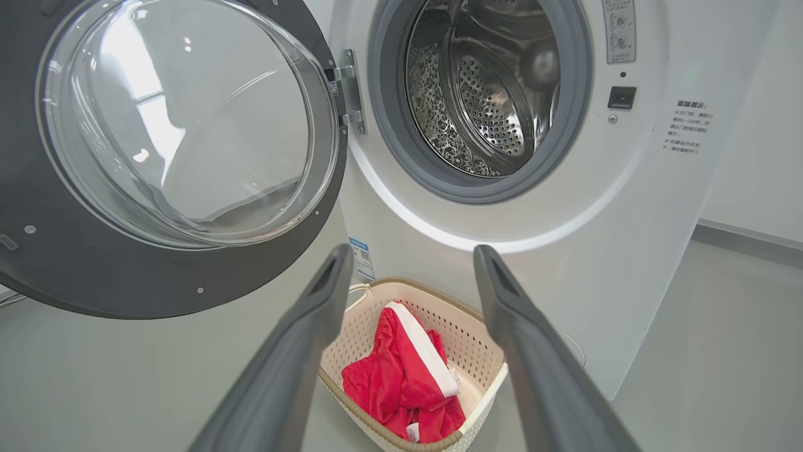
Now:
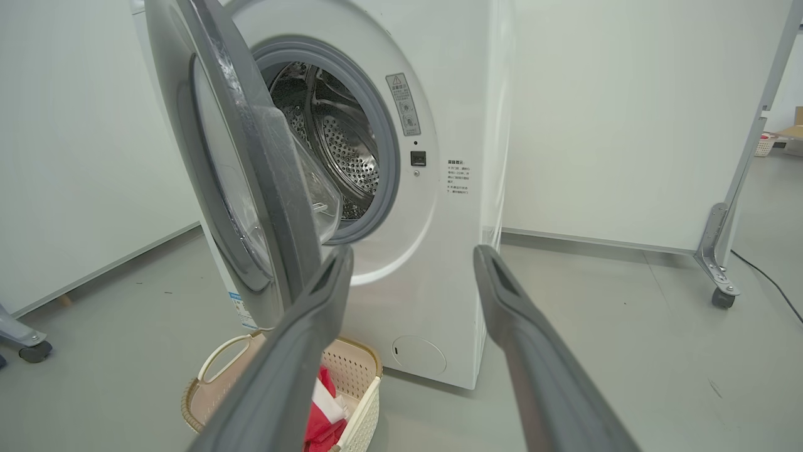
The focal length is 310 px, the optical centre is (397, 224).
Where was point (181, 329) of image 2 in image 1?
[301, 265]
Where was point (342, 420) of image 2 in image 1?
[454, 397]
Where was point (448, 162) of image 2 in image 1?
[677, 103]
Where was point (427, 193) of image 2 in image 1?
[622, 148]
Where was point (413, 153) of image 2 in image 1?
[615, 89]
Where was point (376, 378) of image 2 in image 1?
[504, 365]
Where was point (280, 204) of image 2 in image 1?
moved
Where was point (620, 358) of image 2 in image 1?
out of view
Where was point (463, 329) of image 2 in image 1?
[625, 331]
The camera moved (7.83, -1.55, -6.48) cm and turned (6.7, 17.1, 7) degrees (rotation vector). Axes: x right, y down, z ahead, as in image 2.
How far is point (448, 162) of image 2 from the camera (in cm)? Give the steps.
Match in image 1: (677, 103)
Lens distortion: too large to triangulate
Estimated depth ~ 39.2 cm
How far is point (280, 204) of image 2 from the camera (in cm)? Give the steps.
Match in image 1: it moved, so can't triangulate
Estimated depth ~ 22.3 cm
